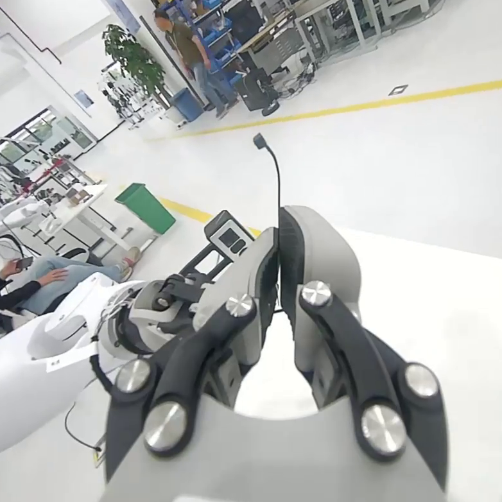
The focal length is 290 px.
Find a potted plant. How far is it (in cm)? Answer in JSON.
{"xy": [122, 47], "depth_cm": 451.5}
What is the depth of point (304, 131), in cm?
267.5
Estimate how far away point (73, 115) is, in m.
5.532
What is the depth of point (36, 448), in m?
1.573
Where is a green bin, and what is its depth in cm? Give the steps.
Pixel: (137, 198)
Opposite edges: (126, 188), (167, 230)
Size in pixels = √((167 - 126)² + (230 - 188)²) = 59 px
Actual size ≈ 49.6 cm
Depth = focal length × actual size / size in pixels = 290 × 49.6 / 59 = 243.8 cm
